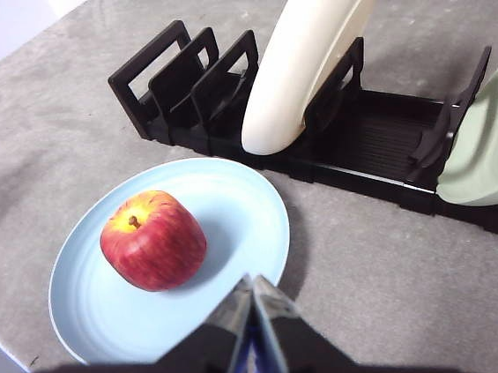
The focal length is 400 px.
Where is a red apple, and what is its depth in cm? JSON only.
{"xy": [152, 240], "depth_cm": 25.7}
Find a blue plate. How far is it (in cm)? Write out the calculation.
Location: (107, 321)
Endpoints: (53, 325), (273, 187)
Apparent size = sqrt((273 - 53)^2 + (325 - 187)^2) = 260 px
True size ≈ 19.7 cm
Depth = focal length * true size / apparent size = 400 * 19.7 / 260 = 30.3 cm
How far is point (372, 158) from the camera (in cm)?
34.8
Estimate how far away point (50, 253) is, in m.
0.38
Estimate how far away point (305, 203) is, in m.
0.34
